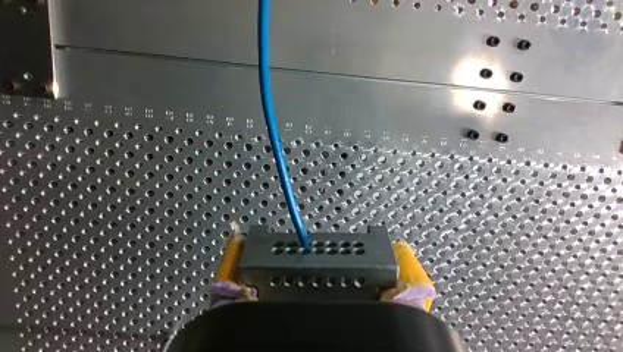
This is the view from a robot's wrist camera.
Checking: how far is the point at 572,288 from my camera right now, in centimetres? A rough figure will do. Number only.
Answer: 51
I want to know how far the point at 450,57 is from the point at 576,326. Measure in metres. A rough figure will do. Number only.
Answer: 0.35
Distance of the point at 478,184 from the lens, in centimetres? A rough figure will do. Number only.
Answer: 47
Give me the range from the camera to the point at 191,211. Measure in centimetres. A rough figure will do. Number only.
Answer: 47
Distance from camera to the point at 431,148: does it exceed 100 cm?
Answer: No.
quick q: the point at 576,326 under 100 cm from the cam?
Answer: Yes.
